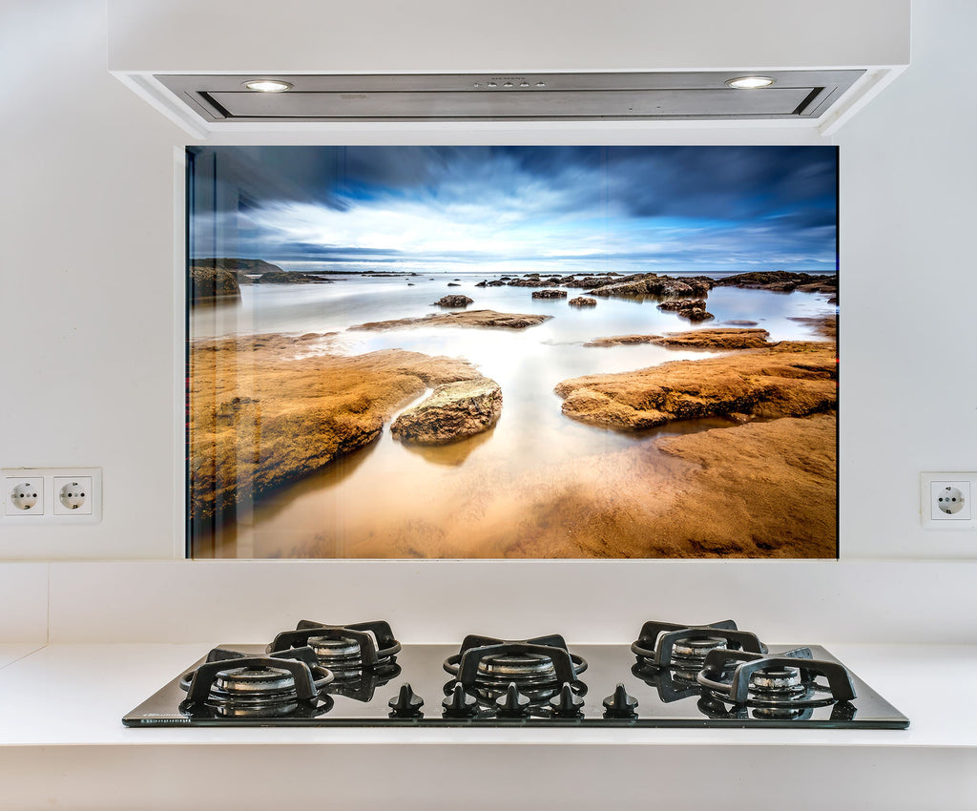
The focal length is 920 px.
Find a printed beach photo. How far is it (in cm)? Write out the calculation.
Pixel: (514, 352)
Endpoints: (187, 352), (837, 352)
Span in pixels = 837 - 187 = 650 px
True span ≈ 96.1 cm
Depth = focal length * true span / span in pixels = 920 * 96.1 / 650 = 136.0 cm
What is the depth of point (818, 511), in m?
1.345
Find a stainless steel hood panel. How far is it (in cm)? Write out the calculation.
Pixel: (507, 94)
Endpoints: (170, 90), (859, 75)
Span in pixels = sqrt((859 - 170)^2 + (90 - 75)^2) = 689 px
True span ≈ 86.1 cm
Depth = focal length * true span / span in pixels = 920 * 86.1 / 689 = 115.0 cm
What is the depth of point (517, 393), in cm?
136.7
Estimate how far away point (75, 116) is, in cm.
134.5
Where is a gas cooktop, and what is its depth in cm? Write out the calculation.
Pixel: (521, 685)
Endpoints: (128, 715), (907, 720)
Span in pixels = sqrt((907 - 128)^2 + (720 - 715)^2) = 779 px
True span ≈ 91.5 cm
Depth = focal length * true span / span in pixels = 920 * 91.5 / 779 = 108.1 cm
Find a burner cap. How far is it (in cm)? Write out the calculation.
Pixel: (518, 667)
Endpoints: (478, 666), (555, 670)
Span in pixels = sqrt((555 - 478)^2 + (670 - 666)^2) = 77 px
True span ≈ 9.3 cm
Depth = focal length * true span / span in pixels = 920 * 9.3 / 77 = 111.1 cm
